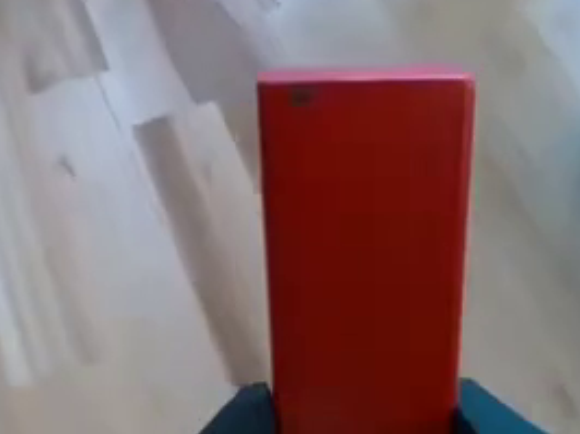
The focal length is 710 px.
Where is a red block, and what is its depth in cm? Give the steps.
Location: (365, 129)
Endpoints: (271, 331), (458, 331)
Size in pixels = 458 - 271 = 187 px
Physical size ≈ 2.3 cm
Depth = focal length × physical size / size in pixels = 710 × 2.3 / 187 = 8.7 cm
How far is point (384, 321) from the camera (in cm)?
8.8
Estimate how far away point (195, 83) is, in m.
0.367
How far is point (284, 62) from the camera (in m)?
0.373
